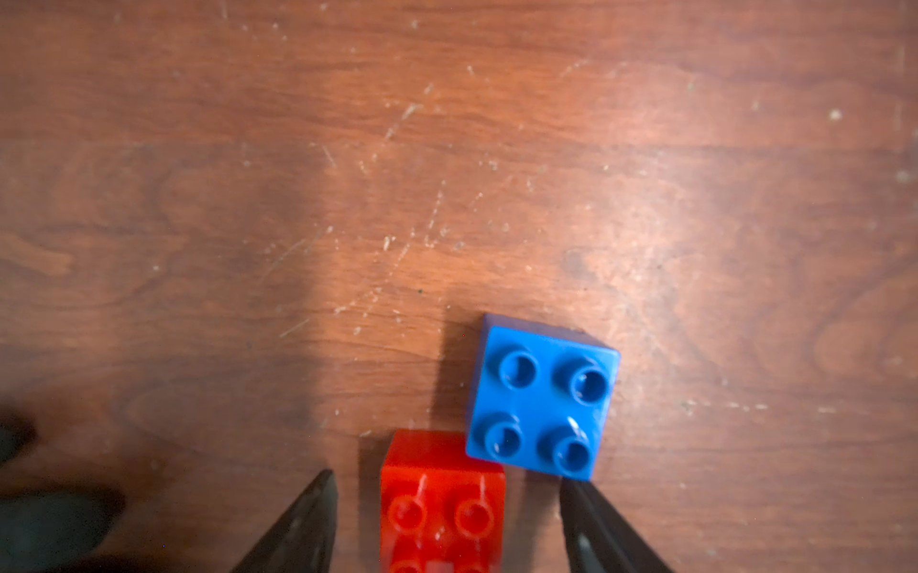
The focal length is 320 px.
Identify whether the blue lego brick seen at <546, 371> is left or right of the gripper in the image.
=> right
